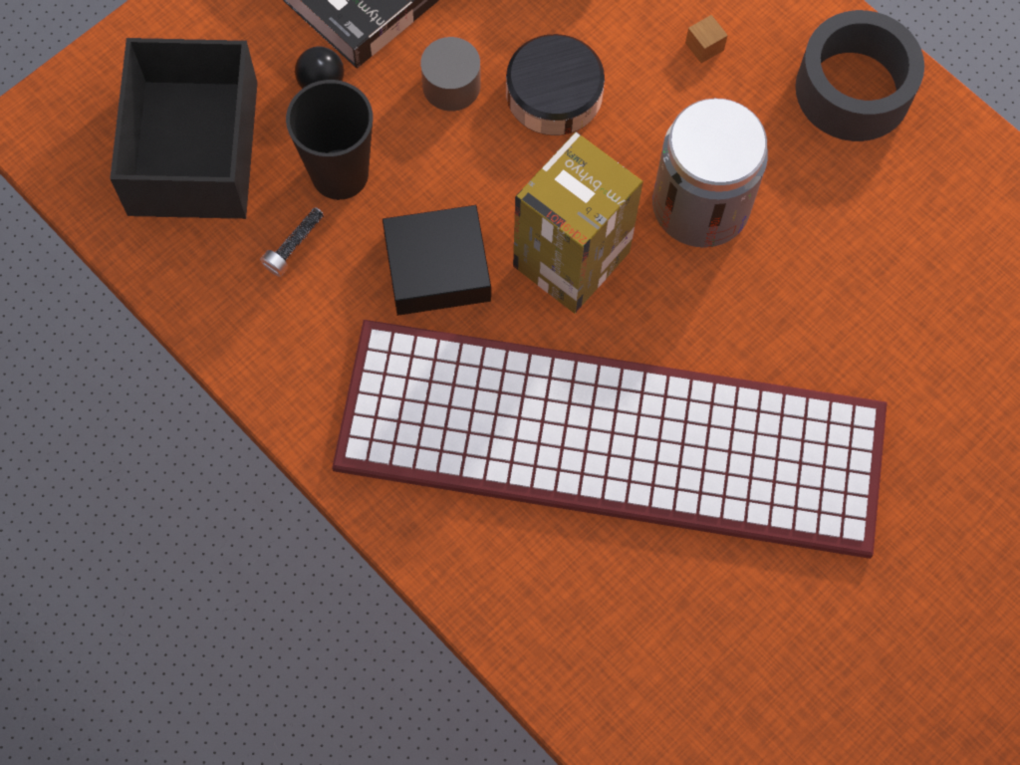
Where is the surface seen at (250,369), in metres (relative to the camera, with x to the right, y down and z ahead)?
(-0.214, -0.011, 1.353)

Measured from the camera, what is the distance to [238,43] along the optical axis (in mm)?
1380

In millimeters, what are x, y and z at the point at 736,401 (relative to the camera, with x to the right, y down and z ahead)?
(184, 16, 1333)

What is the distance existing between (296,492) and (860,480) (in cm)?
100.7

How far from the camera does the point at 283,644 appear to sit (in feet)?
6.807

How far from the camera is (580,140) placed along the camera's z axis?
50.37 inches

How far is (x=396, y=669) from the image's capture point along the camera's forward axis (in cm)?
206.6

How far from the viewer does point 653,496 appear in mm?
1301

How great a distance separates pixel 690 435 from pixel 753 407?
2.24 inches

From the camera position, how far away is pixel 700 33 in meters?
1.439

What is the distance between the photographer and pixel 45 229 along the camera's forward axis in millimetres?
2270

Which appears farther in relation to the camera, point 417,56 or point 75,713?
point 75,713

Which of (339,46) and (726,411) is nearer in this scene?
(726,411)

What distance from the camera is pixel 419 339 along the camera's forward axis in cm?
134.5

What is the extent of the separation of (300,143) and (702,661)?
51.8 cm

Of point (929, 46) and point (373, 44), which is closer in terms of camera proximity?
point (373, 44)

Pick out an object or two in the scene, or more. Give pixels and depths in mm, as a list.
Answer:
- keyboard (614, 438): 1318 mm
- jar (709, 172): 1289 mm

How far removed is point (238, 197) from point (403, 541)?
1.045 feet
